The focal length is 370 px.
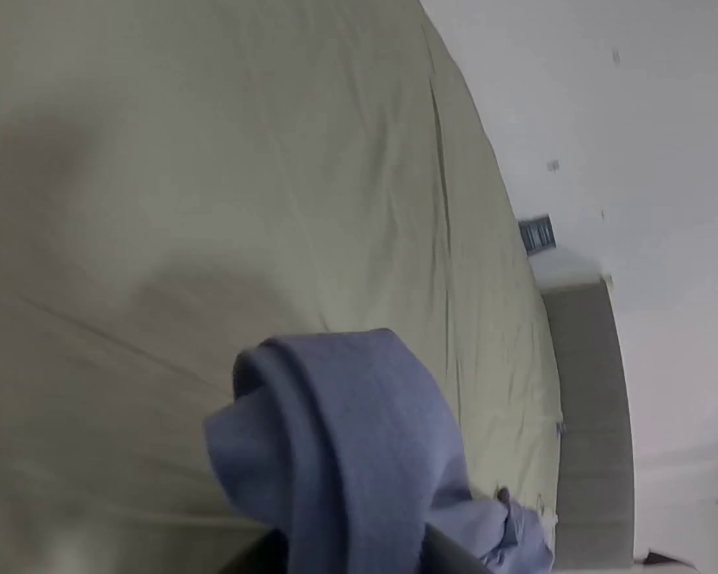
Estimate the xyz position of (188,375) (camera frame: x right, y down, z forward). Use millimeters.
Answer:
(-68, 34, 136)

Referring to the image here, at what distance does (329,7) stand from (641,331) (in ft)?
6.103

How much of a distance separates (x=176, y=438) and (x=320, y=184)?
0.177m

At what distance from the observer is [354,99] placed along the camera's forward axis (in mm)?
310

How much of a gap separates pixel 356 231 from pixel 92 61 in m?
0.198

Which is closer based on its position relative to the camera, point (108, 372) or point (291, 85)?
point (108, 372)

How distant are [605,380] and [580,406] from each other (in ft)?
0.482

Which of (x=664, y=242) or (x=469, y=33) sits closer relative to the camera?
(x=469, y=33)

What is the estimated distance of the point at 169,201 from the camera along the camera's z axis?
0.474ft

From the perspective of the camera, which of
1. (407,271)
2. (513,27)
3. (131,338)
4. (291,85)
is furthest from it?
(513,27)

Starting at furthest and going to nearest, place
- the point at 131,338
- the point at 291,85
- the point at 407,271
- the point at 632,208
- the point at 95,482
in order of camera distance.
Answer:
the point at 632,208 > the point at 407,271 > the point at 291,85 > the point at 131,338 > the point at 95,482

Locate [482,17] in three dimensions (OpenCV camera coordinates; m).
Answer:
(0.319, -0.721, 0.789)

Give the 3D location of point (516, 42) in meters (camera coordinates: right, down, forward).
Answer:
(0.416, -0.671, 0.815)

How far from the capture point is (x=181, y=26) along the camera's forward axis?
15.7 centimetres

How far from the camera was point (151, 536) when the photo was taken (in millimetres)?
101

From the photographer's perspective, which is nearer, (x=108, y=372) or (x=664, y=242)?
(x=108, y=372)

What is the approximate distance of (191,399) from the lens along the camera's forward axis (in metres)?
0.133

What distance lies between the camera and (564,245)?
126.3cm

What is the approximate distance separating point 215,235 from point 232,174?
0.119ft

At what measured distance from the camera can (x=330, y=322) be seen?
0.726ft

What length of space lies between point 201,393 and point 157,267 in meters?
0.054

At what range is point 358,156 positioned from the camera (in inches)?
11.51

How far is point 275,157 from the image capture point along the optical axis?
207 millimetres
